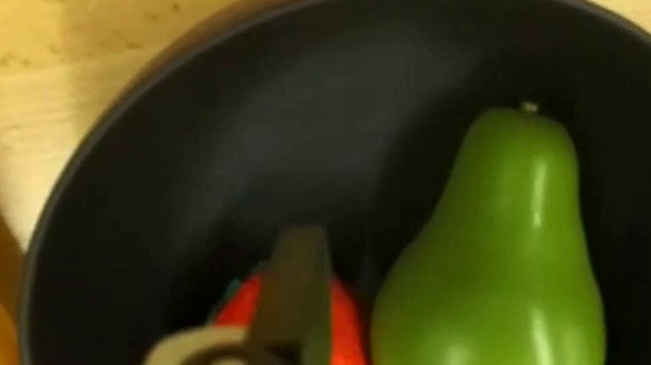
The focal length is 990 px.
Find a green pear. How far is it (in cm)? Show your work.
Location: (486, 327)
Endpoints: (418, 233), (605, 337)
Apparent size = sqrt((605 - 418)**2 + (337 - 233)**2) = 214 px
Real size ~ 6.4 cm
Distance from the camera = focal length * real size / apparent size = 990 * 6.4 / 214 = 29.6 cm
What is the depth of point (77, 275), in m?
0.252
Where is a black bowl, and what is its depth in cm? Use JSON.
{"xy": [287, 125], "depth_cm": 28.6}
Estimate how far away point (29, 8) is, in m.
0.257
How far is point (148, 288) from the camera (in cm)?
28.6
